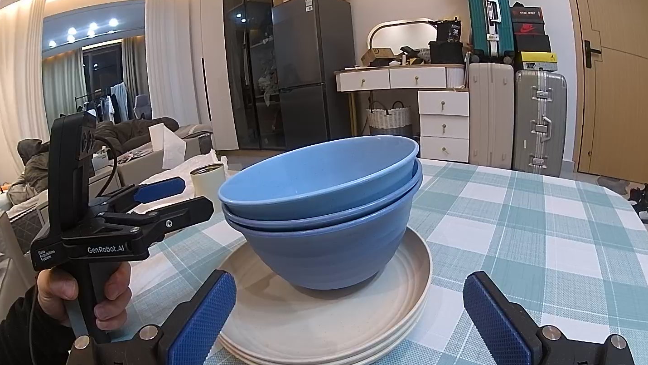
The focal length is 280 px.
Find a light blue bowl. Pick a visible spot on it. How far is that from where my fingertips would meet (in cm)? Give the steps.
Where the fingertips would meet: at (351, 271), depth ≈ 12.9 cm
Light blue bowl: at (335, 175), depth ≈ 33.7 cm
Forward = object depth - fingertip depth = 33.7 - 12.9 = 20.8 cm
Right of the fingertips ≈ -1.8 cm
Down from the fingertips ≈ -6.0 cm
Straight-line distance = √(forward² + right² + down²) = √(20.8² + (-1.8)² + (-6.0)²) = 21.7 cm
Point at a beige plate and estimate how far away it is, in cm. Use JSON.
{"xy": [280, 323], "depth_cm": 22.8}
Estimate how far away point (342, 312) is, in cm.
23.3
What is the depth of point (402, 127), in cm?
224.1
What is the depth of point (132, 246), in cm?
15.5
